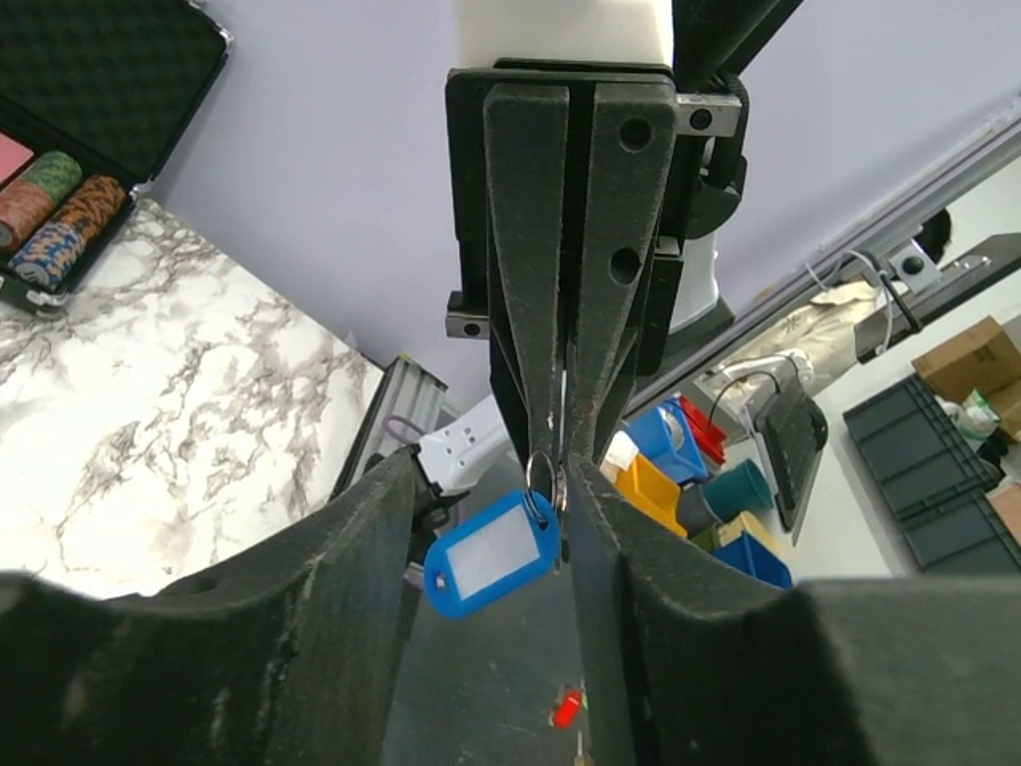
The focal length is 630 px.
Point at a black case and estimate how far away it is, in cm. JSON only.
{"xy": [104, 78], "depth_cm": 67.6}
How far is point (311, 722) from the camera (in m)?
0.069
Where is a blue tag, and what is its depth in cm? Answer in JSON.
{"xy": [501, 549], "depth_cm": 16.7}
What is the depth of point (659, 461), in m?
1.226
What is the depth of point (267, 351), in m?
0.779
